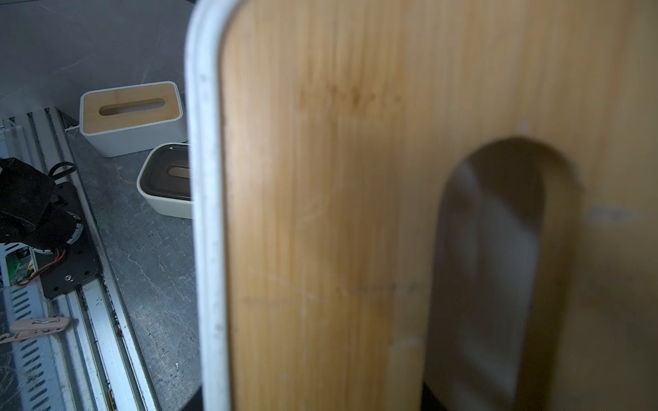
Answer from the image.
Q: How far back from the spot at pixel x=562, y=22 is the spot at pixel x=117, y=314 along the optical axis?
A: 303 mm
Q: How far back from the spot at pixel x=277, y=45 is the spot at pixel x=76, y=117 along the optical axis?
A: 494 mm
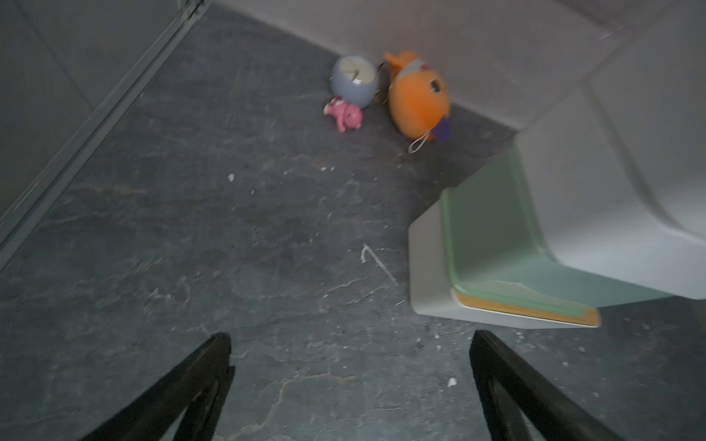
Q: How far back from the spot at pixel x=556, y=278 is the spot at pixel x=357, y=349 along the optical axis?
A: 87 mm
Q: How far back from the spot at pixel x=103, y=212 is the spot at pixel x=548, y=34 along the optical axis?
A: 193 mm
